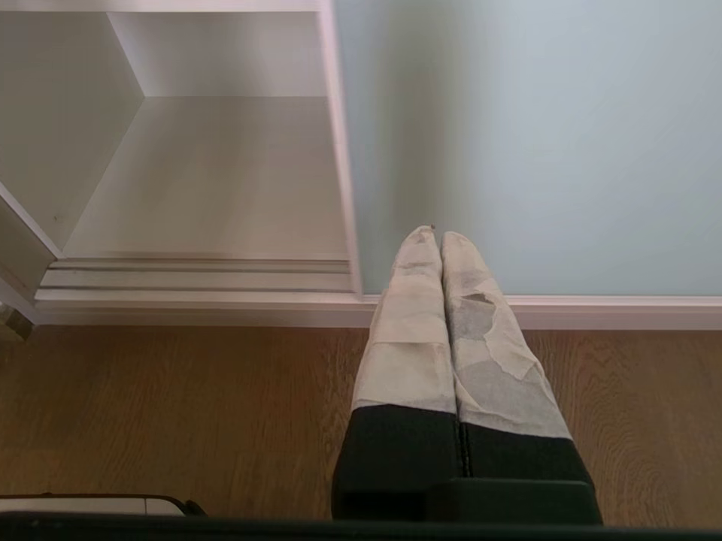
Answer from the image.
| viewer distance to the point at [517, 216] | 0.680 metres. |
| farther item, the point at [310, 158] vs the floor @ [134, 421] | The point at [310, 158]. |
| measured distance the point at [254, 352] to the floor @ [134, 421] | 0.219 metres. |
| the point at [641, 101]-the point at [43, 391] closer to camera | The point at [641, 101]. |
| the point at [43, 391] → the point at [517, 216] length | 0.830 metres. |
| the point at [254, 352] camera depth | 0.883 metres. |
